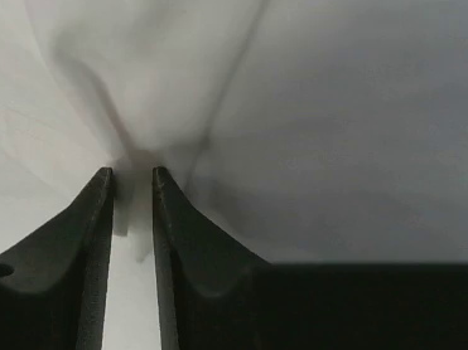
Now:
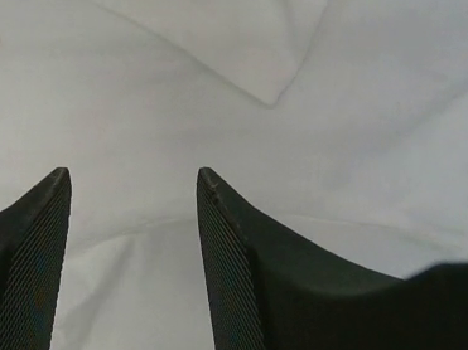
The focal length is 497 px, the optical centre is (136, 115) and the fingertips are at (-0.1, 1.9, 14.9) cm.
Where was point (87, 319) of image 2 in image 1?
out of view
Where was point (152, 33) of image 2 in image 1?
[39, 179]
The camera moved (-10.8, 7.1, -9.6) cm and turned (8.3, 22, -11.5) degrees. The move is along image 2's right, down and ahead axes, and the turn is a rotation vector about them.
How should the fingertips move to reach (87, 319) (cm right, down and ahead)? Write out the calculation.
Match in image 1: out of view, so can't triangulate
Depth by eye: about 28.1 cm
Right of the camera = (x - centre x) * depth / focal length = (87 - 136) * 28.1 / 497 = -2.8 cm
Down from the camera = (y - centre y) * depth / focal length = (319 - 115) * 28.1 / 497 = 11.5 cm
Offset = (right, down, depth) - fingertips = (-2.8, 11.5, 28.1) - (-0.1, 1.9, 14.9) = (-2.7, 9.6, 13.2) cm
If I closed now, would that point be between the fingertips? no
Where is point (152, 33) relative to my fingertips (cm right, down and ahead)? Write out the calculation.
Match in image 1: (39, 179)
Lens distortion: small
Without the rotation = (39, 179) rotated by (-8.3, -22, 11.5) degrees = (-216, 226)
Shift in x = -216 - 152 = -368 px
Pixels from centre = -216 - 136 = -352 px
Depth = (focal length * move right - pixels from centre * move ahead) / shift = (497 * (-10.8) - (-352) * (-9.6)) / (-368) = (-5367.6 - 3379.2) / (-368) = -8746.8 / (-368) = 23.8 cm
Right of the camera = (x - centre x) * depth / focal length = (152 - 136) * 23.8 / 497 = 0.8 cm
Down from the camera = (y - centre y) * depth / focal length = (33 - 115) * 23.8 / 497 = -3.9 cm
Offset = (right, down, depth) - fingertips = (0.8, -3.9, 23.8) - (-0.1, 1.9, 14.9) = (0.9, -5.8, 8.9) cm
If I closed now, would that point be between the fingertips? no
